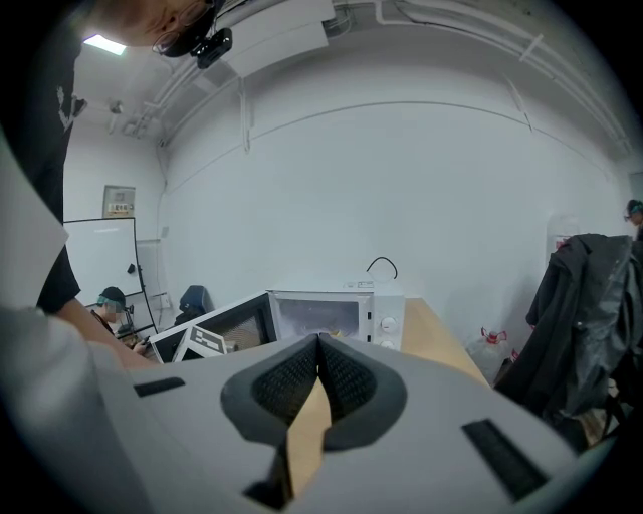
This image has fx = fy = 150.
Operator: Taking 120cm as the threshold, is the surface at [354, 282] beyond it from the camera?
Robot: no
Operator: what depth is the surface at [279, 167] at
(in cm) Round it.
Robot: 97cm
Operator: Less than 30cm from the camera: is that where the microwave at [332, 316] is?
Robot: no
